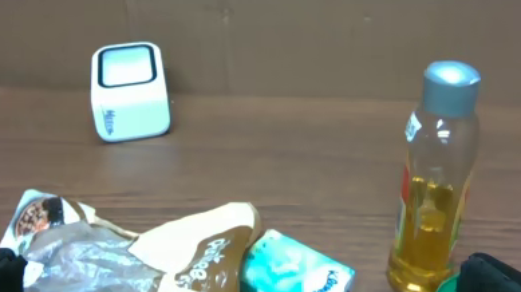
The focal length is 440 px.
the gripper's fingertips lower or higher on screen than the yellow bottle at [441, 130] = Lower
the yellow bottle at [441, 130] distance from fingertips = 0.203 m
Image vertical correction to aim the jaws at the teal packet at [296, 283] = Down
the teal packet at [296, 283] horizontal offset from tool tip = Right 0.029 m
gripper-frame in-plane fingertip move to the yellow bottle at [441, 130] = Right 0.113 m / down 0.046 m
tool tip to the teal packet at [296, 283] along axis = 0.148 m
